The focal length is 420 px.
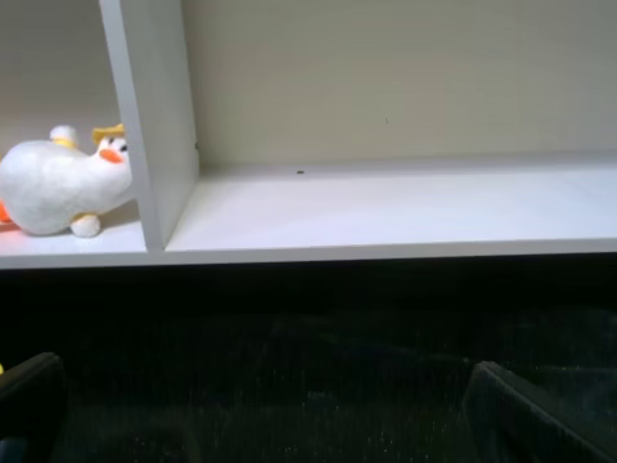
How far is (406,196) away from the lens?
39.0 centimetres

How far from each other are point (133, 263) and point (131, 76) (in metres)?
0.14

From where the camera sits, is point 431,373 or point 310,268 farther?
point 310,268

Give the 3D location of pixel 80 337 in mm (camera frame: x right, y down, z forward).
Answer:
(-208, 97, 364)

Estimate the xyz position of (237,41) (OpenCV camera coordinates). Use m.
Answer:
(-0.069, -0.183, 0.401)

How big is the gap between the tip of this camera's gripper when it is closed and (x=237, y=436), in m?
0.21

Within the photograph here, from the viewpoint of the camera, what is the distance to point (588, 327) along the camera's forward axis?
1.237ft

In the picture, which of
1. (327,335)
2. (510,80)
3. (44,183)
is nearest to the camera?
(44,183)

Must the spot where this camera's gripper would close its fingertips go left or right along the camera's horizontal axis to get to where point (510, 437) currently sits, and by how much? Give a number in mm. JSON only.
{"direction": "right", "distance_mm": 48}

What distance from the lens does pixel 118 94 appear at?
0.866 feet

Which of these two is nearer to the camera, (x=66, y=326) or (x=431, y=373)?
(x=431, y=373)

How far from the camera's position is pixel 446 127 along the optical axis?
0.45m

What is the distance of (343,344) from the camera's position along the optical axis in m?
0.36

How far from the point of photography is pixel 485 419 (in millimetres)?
92

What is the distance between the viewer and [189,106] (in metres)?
0.40

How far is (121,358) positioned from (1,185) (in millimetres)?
169

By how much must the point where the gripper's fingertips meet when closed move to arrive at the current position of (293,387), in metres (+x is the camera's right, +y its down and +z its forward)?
(-0.002, 0.087, 0.218)

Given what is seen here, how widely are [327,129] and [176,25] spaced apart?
0.576ft

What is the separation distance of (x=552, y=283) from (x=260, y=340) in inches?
11.40

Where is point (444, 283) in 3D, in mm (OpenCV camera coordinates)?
(134, 52, 435)

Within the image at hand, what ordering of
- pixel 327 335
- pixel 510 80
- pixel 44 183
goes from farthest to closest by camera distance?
1. pixel 510 80
2. pixel 327 335
3. pixel 44 183

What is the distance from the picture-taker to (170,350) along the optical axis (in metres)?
0.35

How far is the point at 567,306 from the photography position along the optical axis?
1.315 feet

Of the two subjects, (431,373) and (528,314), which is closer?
(431,373)

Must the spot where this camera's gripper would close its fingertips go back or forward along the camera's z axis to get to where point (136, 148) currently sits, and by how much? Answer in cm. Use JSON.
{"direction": "forward", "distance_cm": 18.4}

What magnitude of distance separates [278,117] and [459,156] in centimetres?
19.9

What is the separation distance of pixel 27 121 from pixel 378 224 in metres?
0.35
